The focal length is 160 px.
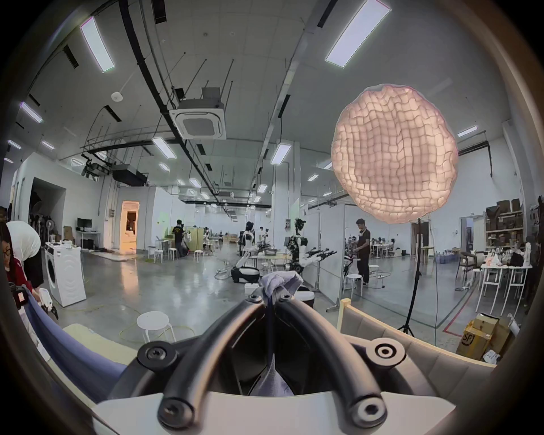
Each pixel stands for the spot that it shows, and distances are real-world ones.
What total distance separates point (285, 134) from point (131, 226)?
7.549 m

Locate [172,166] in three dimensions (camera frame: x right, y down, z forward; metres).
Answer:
(-4.533, -2.350, 6.138)

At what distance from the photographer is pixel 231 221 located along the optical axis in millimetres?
7000

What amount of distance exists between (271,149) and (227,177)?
8.845 feet

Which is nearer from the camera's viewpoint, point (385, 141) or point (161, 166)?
point (385, 141)

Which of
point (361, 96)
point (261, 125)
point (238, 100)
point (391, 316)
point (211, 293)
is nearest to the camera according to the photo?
point (361, 96)

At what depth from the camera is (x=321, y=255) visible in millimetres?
2360

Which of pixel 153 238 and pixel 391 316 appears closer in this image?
pixel 391 316

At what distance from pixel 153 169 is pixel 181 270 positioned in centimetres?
482.9

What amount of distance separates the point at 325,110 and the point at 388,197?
4.901m

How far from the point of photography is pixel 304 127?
524.5 cm

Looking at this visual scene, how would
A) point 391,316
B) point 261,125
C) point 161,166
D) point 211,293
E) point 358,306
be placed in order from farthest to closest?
point 161,166, point 261,125, point 211,293, point 358,306, point 391,316

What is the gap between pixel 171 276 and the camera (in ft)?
11.748

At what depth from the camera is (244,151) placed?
671.9 cm

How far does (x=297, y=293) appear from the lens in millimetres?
2337

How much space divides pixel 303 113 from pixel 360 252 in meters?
4.536

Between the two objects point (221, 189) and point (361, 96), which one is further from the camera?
point (221, 189)

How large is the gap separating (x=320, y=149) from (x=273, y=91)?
12.171 ft

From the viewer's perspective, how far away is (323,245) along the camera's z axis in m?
3.116

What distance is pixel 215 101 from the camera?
2.303 meters

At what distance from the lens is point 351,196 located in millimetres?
1045

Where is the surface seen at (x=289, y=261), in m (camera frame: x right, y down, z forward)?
(0.308, 0.760, 2.731)

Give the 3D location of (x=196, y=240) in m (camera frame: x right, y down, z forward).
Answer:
(-3.206, 0.942, 6.288)
